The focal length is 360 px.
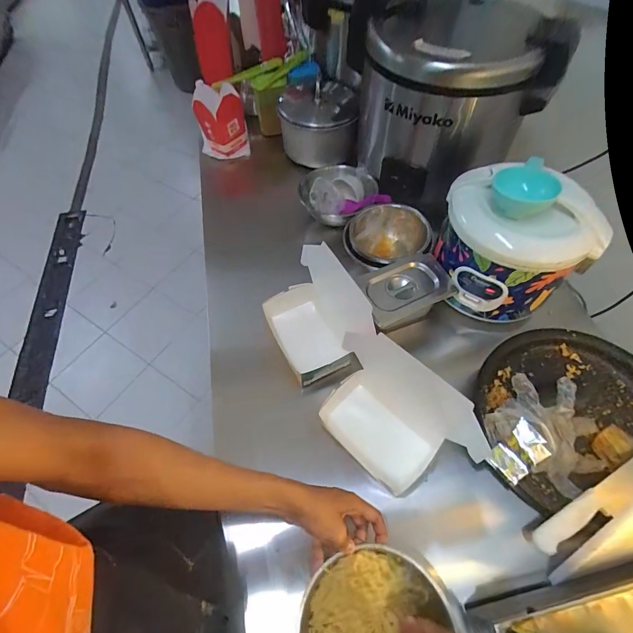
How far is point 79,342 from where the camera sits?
1.67 m

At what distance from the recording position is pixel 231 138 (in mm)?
1094

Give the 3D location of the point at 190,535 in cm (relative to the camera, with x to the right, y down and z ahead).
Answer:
(-16.1, 28.0, 46.1)

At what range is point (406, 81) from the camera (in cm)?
73.2

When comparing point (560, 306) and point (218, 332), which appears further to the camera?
point (218, 332)

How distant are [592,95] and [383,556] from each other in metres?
0.95

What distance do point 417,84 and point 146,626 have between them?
0.94 m

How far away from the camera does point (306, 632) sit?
471mm

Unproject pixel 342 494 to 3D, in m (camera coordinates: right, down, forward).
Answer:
(0.036, 0.243, 0.494)

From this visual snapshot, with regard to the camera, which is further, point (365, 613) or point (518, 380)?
point (518, 380)

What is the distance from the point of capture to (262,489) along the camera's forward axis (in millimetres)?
437

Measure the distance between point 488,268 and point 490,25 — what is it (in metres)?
0.85

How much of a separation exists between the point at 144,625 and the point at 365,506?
0.28 m

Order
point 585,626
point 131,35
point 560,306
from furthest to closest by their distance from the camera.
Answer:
point 131,35 > point 560,306 > point 585,626

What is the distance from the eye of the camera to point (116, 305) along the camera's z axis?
5.753 feet

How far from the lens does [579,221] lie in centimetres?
60.5

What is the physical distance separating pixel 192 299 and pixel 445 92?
4.700 feet

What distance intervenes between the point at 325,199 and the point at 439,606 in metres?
0.85

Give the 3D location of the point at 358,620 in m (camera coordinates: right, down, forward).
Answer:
(0.054, 0.388, 0.461)

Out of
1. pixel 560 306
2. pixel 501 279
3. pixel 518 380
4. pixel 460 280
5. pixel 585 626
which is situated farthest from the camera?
pixel 560 306

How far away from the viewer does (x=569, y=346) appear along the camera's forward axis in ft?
2.21

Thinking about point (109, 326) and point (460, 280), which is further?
point (109, 326)

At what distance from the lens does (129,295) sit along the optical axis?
1787 millimetres
